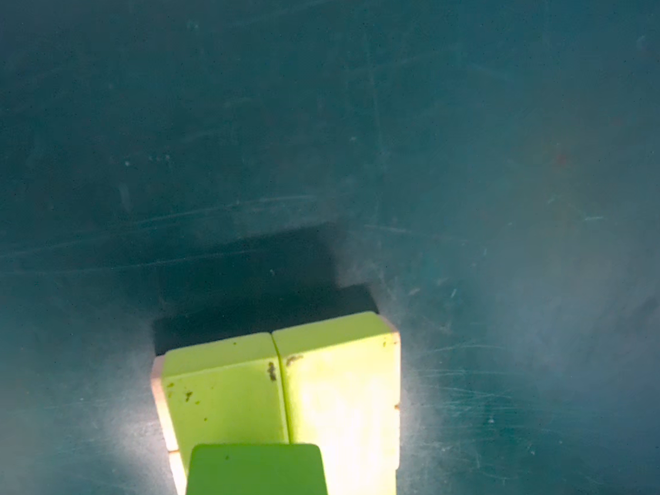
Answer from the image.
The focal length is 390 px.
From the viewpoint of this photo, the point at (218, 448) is 0.086 m away.
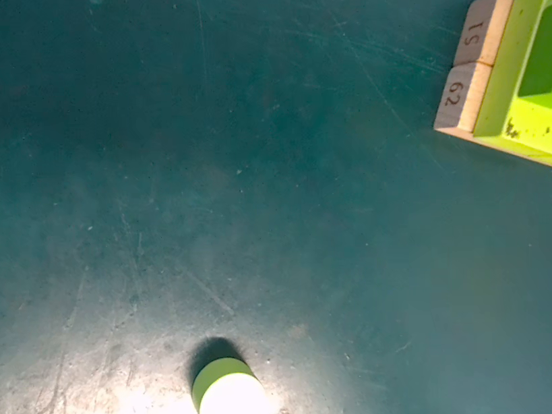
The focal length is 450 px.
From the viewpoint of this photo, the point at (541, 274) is 0.261 m away.
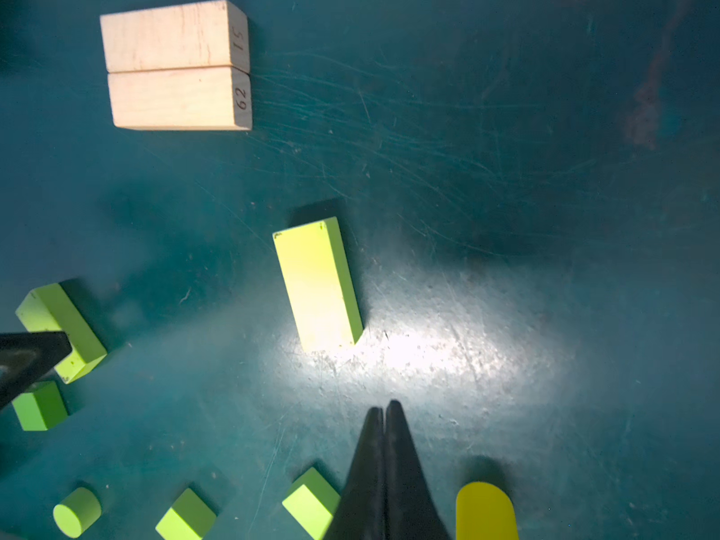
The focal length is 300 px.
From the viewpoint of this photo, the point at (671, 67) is 0.101 m away.
